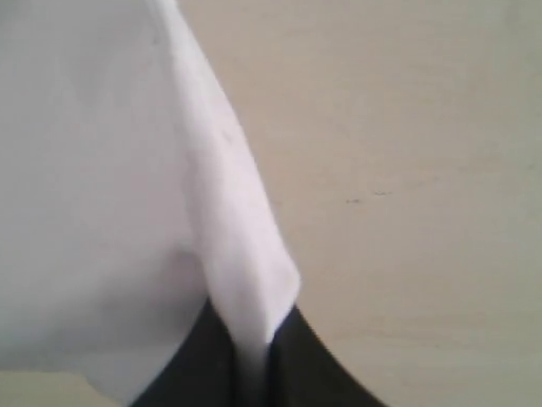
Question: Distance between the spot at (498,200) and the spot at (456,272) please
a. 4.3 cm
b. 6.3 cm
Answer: a

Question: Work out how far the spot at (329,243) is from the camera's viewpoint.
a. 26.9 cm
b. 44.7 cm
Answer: a

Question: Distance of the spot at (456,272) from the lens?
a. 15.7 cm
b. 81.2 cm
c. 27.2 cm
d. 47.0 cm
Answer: c

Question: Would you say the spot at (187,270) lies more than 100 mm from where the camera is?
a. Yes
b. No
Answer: a

